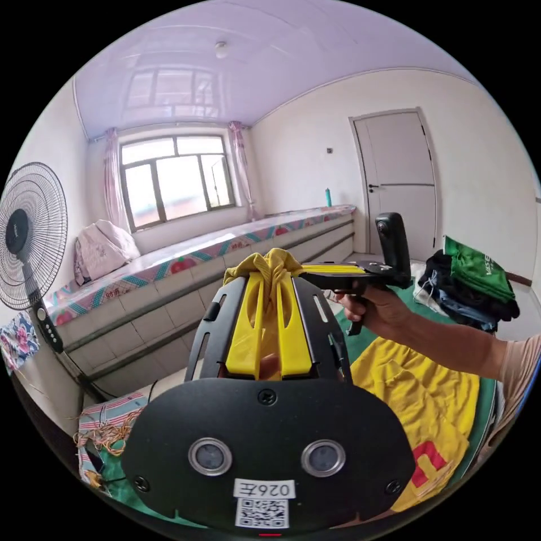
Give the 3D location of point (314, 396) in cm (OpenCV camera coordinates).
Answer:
(1.5, 4.4, 4.4)

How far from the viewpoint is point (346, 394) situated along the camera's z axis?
4.3cm

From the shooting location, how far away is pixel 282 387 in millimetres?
48

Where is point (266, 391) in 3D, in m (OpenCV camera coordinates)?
(-0.002, 0.044, 0.047)

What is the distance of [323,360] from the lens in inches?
2.50

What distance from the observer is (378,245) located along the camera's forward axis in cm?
252.8

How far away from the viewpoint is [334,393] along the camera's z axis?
4.5 cm

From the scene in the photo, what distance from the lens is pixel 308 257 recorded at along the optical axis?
1.828 metres

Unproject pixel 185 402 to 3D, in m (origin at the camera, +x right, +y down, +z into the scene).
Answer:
(-0.031, 0.047, 0.040)

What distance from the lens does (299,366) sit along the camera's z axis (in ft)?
0.203

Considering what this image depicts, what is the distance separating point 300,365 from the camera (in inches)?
2.45

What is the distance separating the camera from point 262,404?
0.042 m
